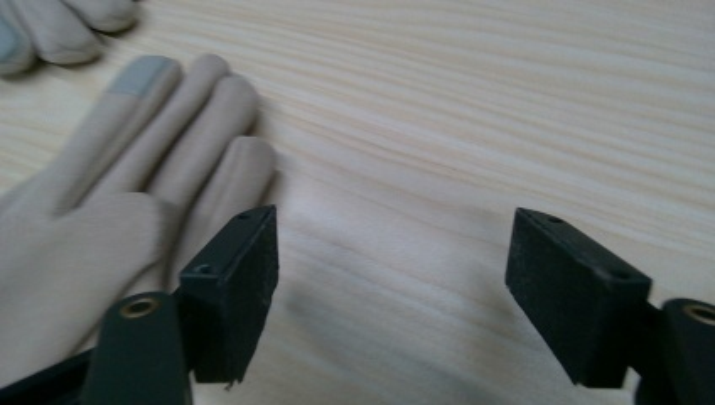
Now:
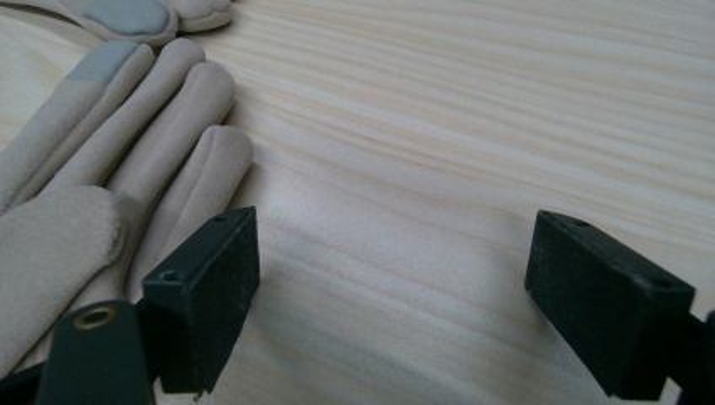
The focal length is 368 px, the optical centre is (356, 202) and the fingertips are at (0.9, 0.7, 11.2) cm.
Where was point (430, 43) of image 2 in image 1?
[440, 56]
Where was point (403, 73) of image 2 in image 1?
[415, 85]
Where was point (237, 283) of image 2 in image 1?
[261, 279]
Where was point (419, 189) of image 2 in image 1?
[430, 196]
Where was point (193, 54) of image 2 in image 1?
[219, 68]
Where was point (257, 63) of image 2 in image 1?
[278, 76]
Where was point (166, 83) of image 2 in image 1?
[196, 96]
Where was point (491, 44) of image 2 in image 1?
[498, 57]
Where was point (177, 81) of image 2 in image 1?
[206, 94]
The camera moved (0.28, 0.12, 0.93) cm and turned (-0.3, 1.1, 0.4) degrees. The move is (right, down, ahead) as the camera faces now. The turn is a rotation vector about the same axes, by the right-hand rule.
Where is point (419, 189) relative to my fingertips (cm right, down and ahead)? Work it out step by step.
Match in image 1: (430, 196)
Lens distortion: small
Corrected for the turn = (430, 196) rotated by (0.3, -1.1, -0.4) degrees = (423, 194)
Parallax in y = 194 - 189 = 5 px, too small to triangulate
Depth by eye: about 11.9 cm
Right of the camera = (x - centre x) * depth / focal length = (419 - 356) * 11.9 / 368 = 2.0 cm
Down from the camera = (y - centre y) * depth / focal length = (189 - 202) * 11.9 / 368 = -0.4 cm
Offset = (right, down, depth) - fingertips = (2.0, -0.4, 11.9) - (0.9, 0.7, 11.2) = (1.1, -1.1, 0.7) cm
If I closed now, would that point be between the fingertips? maybe
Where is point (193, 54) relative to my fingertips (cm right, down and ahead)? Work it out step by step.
Match in image 1: (219, 68)
Lens distortion: small
Corrected for the turn = (219, 68) rotated by (0.3, -1.1, -0.4) degrees = (210, 66)
Parallax in x = 210 - 193 = 17 px
Pixels from centre = 210 - 356 = -146 px
Depth = (focal length * move right - pixels from centre * move ahead) / parallax = (368 * 0.28 - (-146) * 0.93) / 17 = (103.04 - (-135.78)) / 17 = 238.82 / 17 = 14.0 cm
Right of the camera = (x - centre x) * depth / focal length = (193 - 356) * 14.0 / 368 = -6.2 cm
Down from the camera = (y - centre y) * depth / focal length = (54 - 202) * 14.0 / 368 = -5.6 cm
Offset = (right, down, depth) - fingertips = (-6.2, -5.6, 14.0) - (0.9, 0.7, 11.2) = (-7.1, -6.3, 2.8) cm
If I closed now, would that point be between the fingertips? no
